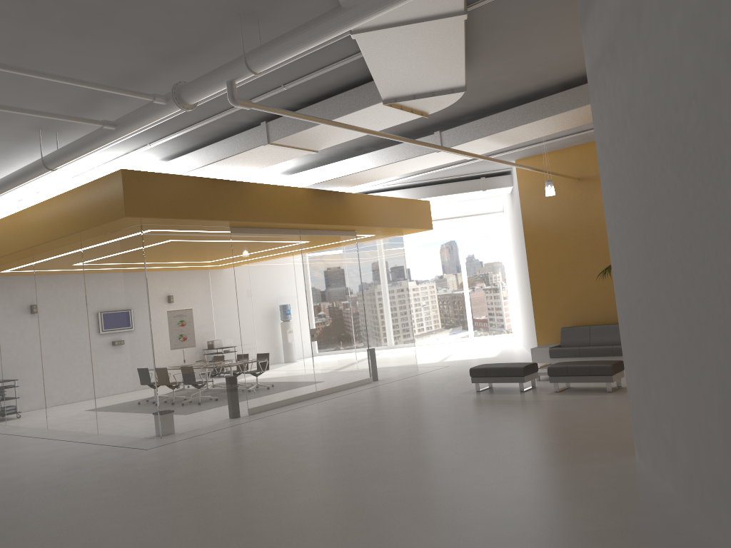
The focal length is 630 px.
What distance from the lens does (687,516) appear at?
4.34m

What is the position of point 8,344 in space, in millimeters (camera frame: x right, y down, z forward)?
(-7251, 1430, 12873)

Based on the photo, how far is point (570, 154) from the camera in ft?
43.6

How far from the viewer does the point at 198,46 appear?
648cm

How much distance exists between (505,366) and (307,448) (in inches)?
160

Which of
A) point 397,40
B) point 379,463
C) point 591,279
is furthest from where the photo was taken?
point 591,279

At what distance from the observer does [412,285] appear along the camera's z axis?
22.5 metres

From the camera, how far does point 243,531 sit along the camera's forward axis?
16.5 feet

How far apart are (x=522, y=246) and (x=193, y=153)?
26.3 ft

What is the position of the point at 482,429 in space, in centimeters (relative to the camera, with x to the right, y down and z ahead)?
(144, 191, 776)

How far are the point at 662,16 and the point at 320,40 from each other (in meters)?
2.71

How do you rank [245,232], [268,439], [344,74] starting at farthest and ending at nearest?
[245,232]
[268,439]
[344,74]

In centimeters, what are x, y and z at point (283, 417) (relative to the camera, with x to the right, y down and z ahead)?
(-135, 234, 1035)

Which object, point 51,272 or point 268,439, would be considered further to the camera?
point 51,272

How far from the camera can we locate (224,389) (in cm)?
1056

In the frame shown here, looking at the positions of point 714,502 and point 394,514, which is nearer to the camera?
point 714,502

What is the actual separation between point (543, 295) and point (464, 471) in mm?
8381

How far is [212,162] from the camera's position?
979cm

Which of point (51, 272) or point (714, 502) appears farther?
point (51, 272)

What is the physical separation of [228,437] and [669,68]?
24.4 ft

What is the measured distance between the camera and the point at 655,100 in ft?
13.7

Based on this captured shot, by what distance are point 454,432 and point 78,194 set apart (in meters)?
6.70

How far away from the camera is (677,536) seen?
404cm
